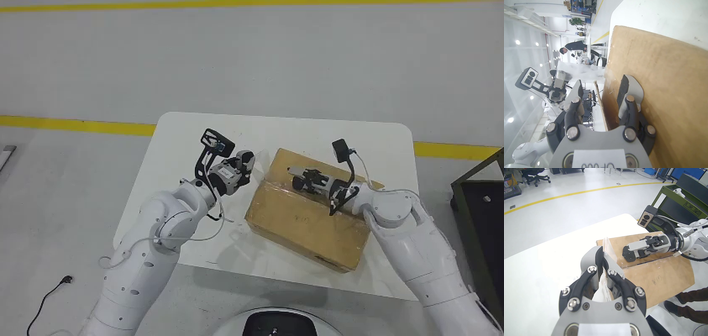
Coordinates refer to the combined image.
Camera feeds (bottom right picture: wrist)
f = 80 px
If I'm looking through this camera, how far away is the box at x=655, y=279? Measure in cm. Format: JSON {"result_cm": 22.5}
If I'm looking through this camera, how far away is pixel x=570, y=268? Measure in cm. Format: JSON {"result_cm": 38.4}
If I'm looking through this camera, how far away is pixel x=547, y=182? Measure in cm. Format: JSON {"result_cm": 202.2}
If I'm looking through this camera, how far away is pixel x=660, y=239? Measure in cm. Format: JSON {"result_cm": 20.5}
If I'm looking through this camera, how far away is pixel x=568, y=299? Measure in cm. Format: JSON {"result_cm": 6.6}
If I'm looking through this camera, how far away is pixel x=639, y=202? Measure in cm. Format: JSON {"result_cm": 197.4}
